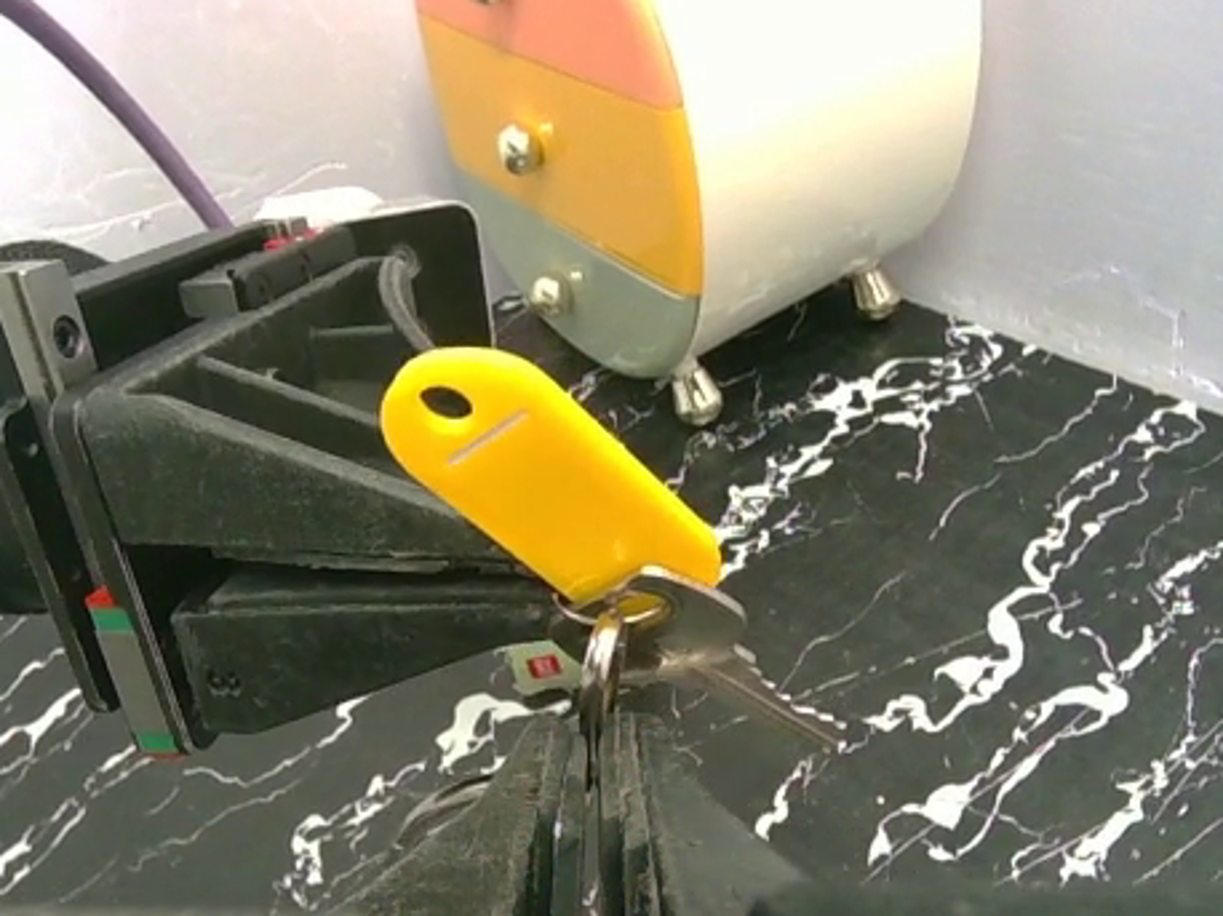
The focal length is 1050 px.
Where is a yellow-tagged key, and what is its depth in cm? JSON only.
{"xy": [479, 425], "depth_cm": 12.0}
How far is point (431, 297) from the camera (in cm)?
25.5
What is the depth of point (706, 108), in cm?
40.0
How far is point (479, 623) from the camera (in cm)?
14.6
